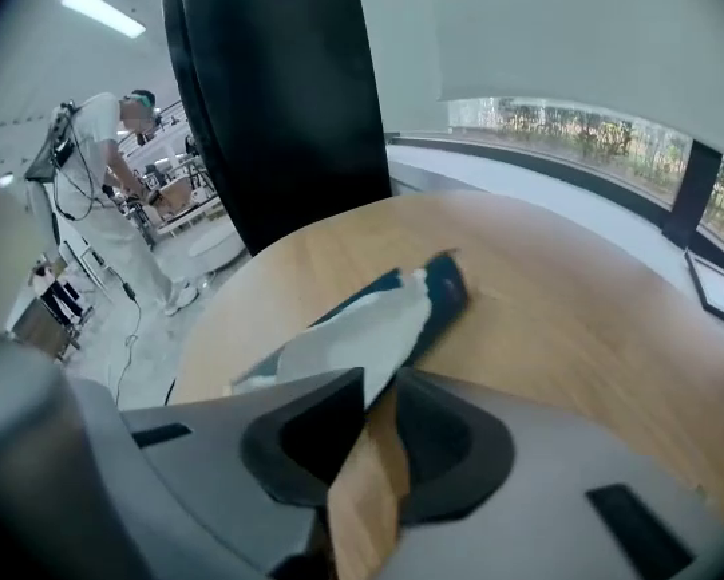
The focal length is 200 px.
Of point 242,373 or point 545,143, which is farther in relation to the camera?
point 545,143

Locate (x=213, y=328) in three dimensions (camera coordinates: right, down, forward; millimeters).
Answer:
(-157, 43, 192)

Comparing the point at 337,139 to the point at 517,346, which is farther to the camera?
the point at 337,139

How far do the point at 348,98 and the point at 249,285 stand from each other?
15.59 inches

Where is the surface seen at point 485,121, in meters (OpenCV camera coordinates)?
(0.450, -0.624, 0.524)

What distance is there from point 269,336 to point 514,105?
805 millimetres

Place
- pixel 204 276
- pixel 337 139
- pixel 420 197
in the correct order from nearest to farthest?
pixel 420 197
pixel 337 139
pixel 204 276

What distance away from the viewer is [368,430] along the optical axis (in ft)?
0.348

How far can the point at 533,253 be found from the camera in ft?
0.537

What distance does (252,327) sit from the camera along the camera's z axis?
0.182 metres

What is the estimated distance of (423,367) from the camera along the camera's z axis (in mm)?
125

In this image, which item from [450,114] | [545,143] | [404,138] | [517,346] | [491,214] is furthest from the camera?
[404,138]

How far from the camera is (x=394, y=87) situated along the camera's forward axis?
0.779 meters

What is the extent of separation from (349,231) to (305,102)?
29.4 cm

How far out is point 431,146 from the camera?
940mm

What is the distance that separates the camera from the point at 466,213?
24.3cm

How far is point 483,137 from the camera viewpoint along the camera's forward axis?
0.614 m

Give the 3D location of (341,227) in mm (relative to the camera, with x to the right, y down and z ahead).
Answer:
(-30, -92, 287)

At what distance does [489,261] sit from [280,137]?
16.83 inches

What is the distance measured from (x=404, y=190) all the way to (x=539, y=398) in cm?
95.4

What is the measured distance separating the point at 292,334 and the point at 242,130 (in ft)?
1.333

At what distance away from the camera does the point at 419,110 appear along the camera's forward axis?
28.54 inches
